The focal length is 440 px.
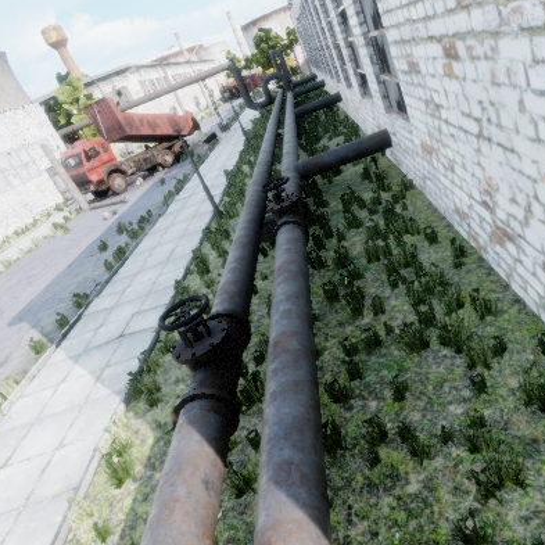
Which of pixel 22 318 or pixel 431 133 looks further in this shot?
pixel 22 318

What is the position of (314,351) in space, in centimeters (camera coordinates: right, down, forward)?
(52, 92, 537)

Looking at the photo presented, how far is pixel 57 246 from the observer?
23.0m

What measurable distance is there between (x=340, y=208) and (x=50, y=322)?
28.7ft

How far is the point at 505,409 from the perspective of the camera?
15.6 feet

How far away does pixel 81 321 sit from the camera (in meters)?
12.5

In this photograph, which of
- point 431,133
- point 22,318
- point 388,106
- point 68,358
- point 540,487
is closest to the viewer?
point 540,487

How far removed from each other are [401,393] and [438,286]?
2386mm

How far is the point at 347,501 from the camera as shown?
4.74 metres

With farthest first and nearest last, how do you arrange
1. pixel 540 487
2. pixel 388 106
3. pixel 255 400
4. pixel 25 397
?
pixel 388 106
pixel 25 397
pixel 255 400
pixel 540 487

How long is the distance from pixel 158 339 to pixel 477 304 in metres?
6.49

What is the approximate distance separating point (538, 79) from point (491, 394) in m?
3.43

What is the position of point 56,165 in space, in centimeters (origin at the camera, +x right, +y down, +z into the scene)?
(-1320, -675, 2863)

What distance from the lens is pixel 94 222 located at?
24831mm

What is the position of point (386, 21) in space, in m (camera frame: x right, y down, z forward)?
(2.15, -4.74, 7.80)

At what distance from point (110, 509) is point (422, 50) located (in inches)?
302

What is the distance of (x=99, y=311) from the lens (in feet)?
41.4

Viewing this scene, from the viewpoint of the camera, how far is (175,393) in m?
7.77

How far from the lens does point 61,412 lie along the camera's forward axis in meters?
8.80

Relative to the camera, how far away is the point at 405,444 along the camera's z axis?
15.9 ft

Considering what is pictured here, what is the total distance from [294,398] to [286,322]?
1345 millimetres

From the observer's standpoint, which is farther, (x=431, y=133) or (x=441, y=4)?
(x=431, y=133)

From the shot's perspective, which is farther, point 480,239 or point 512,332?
point 480,239
